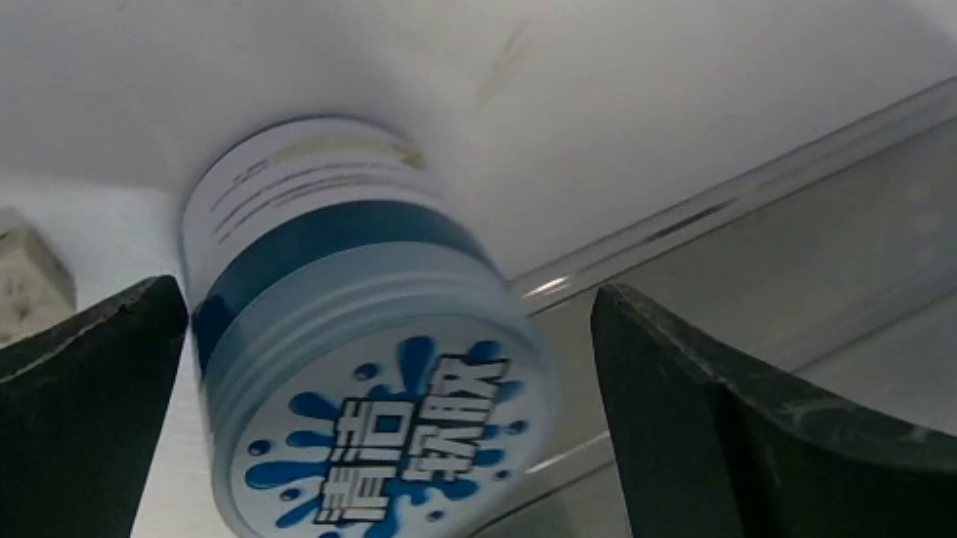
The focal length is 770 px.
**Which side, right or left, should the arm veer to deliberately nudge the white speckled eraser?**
Left

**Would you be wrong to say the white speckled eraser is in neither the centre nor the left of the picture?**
Yes

